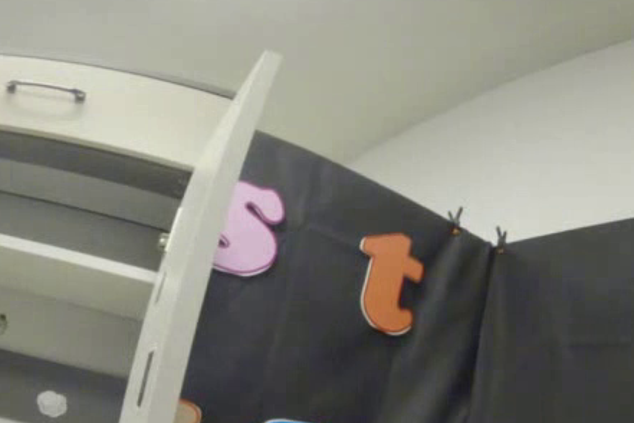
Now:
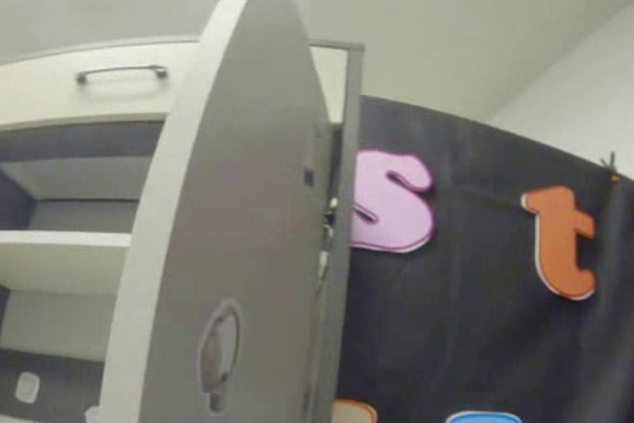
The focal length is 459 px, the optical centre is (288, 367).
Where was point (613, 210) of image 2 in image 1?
[445, 260]
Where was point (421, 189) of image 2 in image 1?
[273, 221]
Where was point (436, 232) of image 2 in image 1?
[277, 261]
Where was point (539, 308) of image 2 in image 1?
[357, 338]
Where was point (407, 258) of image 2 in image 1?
[247, 281]
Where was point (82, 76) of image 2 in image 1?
[13, 85]
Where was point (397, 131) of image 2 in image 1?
[266, 166]
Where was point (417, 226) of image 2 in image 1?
[262, 254]
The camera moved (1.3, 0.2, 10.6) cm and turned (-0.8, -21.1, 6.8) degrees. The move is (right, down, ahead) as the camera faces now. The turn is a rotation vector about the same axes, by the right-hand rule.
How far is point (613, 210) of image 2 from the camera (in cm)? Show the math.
Same point in image 1: (445, 260)
Lens distortion: too large to triangulate
Depth ~ 80.3 cm
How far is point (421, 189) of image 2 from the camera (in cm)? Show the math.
Same point in image 1: (273, 221)
Lens distortion: too large to triangulate
Depth ~ 78.5 cm
